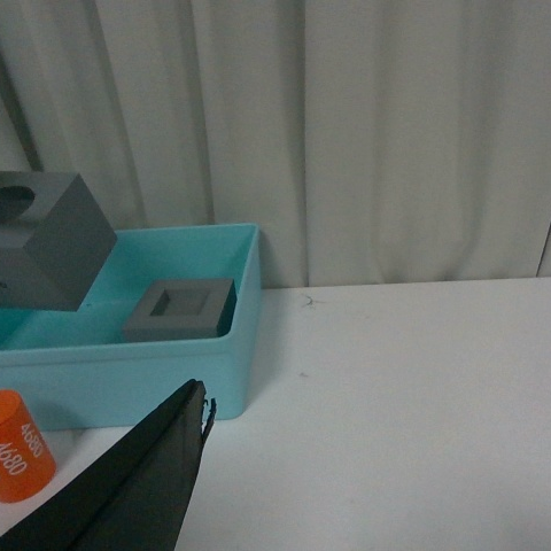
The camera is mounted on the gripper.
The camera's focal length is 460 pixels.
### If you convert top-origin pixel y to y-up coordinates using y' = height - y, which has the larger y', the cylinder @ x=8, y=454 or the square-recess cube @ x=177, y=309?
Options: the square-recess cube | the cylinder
the square-recess cube

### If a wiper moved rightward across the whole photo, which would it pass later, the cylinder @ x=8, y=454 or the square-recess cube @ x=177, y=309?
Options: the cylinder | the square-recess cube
the square-recess cube

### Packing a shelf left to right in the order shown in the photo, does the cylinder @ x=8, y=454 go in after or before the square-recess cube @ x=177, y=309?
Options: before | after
before

